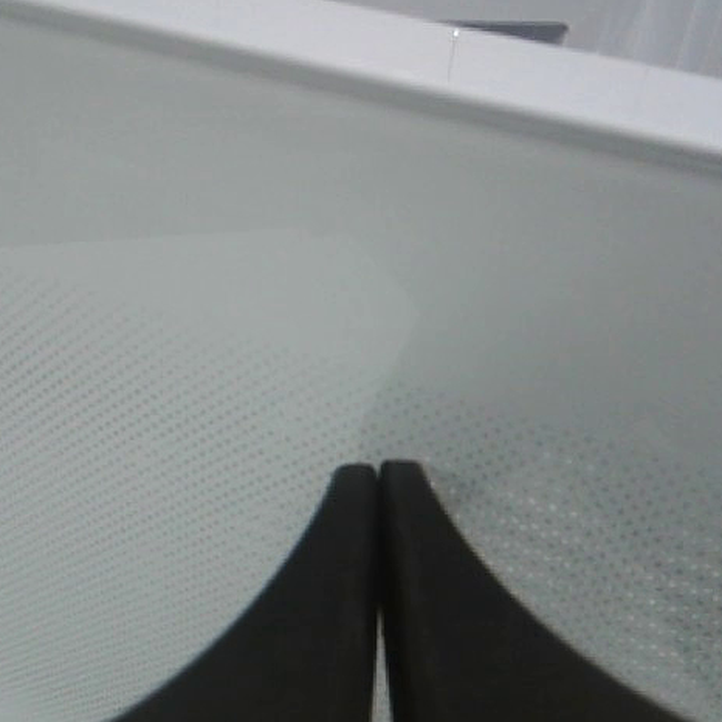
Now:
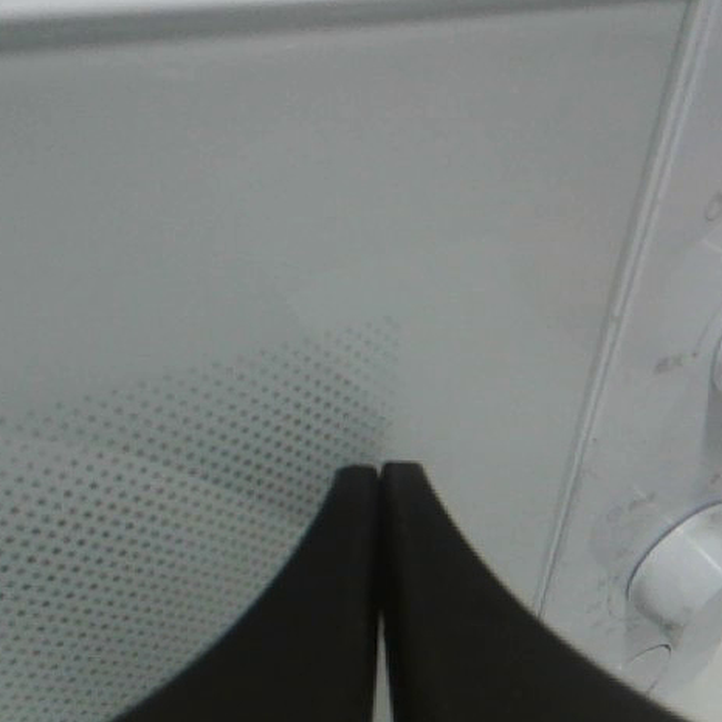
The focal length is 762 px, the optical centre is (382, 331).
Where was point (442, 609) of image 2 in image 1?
on the gripper
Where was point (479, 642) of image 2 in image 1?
on the gripper
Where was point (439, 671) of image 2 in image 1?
on the gripper
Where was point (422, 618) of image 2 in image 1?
on the gripper
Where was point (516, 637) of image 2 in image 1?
on the gripper
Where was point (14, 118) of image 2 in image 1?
out of view
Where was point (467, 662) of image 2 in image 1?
on the gripper
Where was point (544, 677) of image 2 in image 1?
on the gripper
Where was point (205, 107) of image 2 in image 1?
out of view
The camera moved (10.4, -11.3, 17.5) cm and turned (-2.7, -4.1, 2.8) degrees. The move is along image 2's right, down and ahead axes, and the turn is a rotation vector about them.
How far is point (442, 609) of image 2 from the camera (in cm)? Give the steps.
Same point in image 1: it moves with the camera, so can't triangulate
Estimated depth ~ 7.8 cm
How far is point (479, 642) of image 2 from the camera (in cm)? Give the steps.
Same point in image 1: it moves with the camera, so can't triangulate
Estimated depth ~ 7.2 cm
